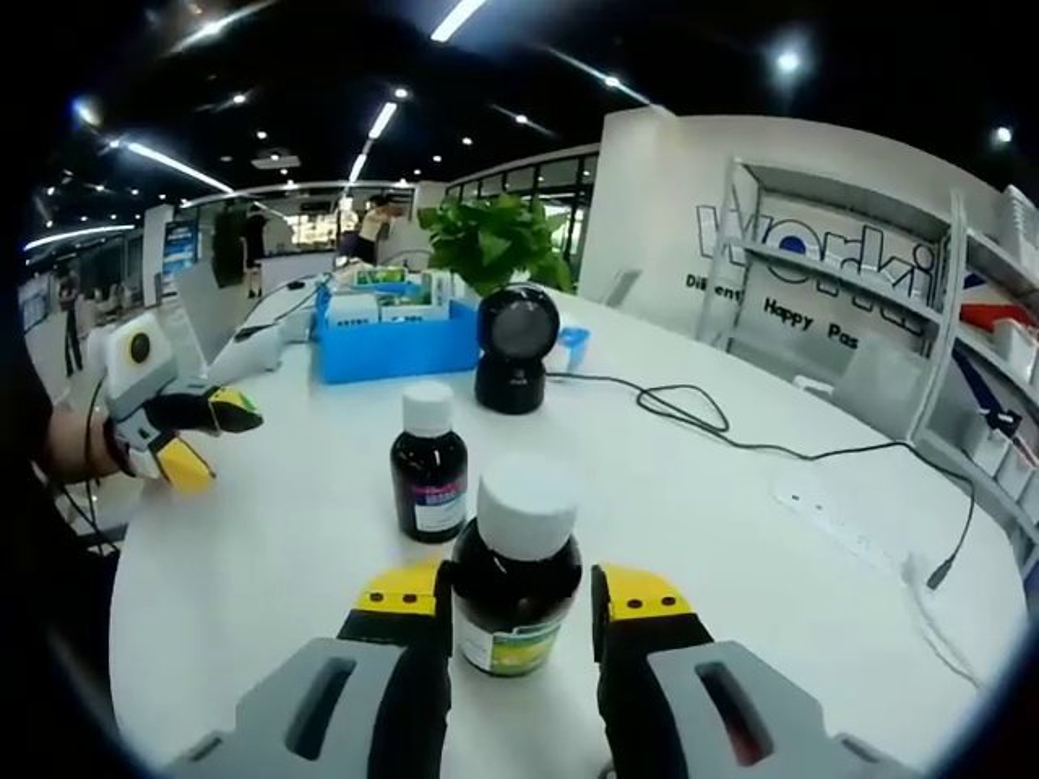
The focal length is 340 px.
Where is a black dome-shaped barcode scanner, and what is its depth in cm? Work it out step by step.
Position in the image: (517, 325)
Opposite edges: (516, 414), (519, 284)
Size in the image = √((519 - 516)² + (414 - 284)²) = 130 px
Real size ≈ 14.0 cm
Depth = focal length · real size / size in the image = 340 · 14.0 / 130 = 36.6 cm
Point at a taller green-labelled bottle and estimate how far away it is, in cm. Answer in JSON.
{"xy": [517, 559], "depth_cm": 9.4}
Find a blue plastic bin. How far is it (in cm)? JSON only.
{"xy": [387, 349], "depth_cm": 40.8}
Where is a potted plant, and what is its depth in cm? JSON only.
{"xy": [484, 242], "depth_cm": 61.5}
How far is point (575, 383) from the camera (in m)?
0.482
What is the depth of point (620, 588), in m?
0.084
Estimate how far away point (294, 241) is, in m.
4.482
